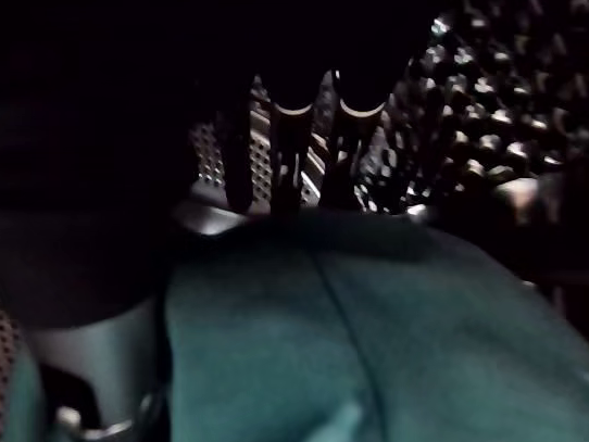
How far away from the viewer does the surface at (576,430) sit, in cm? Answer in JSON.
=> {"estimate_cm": 6.4}
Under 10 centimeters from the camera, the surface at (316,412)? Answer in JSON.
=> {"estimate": true}
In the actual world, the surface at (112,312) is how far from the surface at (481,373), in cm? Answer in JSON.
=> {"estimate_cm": 8.5}
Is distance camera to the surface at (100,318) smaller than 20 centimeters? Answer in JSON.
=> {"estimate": true}
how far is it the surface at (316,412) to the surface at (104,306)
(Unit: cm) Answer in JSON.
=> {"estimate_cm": 5.2}
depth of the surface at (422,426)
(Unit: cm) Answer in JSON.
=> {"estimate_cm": 6.5}
